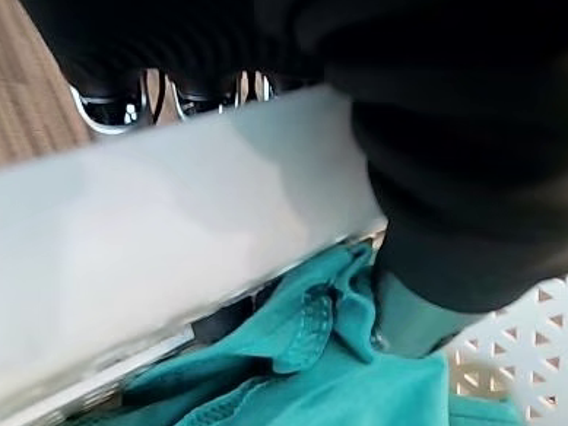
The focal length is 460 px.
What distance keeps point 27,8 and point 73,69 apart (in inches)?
0.47

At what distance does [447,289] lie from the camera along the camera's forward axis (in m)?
0.086

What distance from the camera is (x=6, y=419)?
0.251ft

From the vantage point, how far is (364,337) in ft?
0.342

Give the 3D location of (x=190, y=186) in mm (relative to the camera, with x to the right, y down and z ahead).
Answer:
(-13, -4, 66)

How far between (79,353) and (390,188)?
55 millimetres

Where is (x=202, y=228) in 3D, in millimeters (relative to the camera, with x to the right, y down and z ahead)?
(-12, 2, 68)

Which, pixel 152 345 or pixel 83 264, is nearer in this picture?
pixel 83 264

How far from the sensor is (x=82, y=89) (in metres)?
0.088

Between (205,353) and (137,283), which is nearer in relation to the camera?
(137,283)

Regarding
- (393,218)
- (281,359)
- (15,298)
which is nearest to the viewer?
(15,298)

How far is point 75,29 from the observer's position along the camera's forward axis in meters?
0.073

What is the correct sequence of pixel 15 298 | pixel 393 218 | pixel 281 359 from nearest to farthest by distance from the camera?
1. pixel 15 298
2. pixel 393 218
3. pixel 281 359

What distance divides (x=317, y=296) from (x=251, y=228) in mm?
35

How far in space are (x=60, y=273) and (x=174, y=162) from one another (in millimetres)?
22

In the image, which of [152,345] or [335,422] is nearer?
[152,345]

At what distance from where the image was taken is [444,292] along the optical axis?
87mm

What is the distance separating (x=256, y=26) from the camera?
0.233 ft

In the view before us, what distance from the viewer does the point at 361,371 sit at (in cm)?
11.3

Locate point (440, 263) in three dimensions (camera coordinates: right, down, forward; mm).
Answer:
(28, 9, 82)

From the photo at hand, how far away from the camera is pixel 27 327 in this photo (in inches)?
2.31
